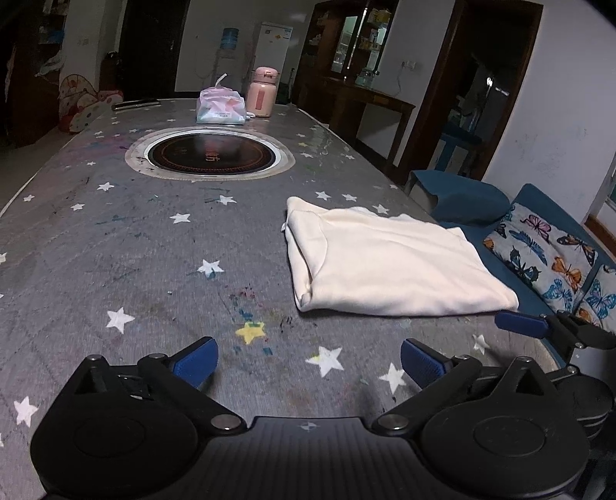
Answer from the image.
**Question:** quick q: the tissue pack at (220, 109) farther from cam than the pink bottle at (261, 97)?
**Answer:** no

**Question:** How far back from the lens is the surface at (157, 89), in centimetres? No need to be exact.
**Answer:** 337 cm

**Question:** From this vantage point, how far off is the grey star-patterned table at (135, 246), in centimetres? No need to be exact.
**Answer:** 24 cm

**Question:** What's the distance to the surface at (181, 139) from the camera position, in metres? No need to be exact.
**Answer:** 0.50 m

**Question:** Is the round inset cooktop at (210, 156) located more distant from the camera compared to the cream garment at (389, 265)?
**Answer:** yes

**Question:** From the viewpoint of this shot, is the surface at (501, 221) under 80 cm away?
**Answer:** no

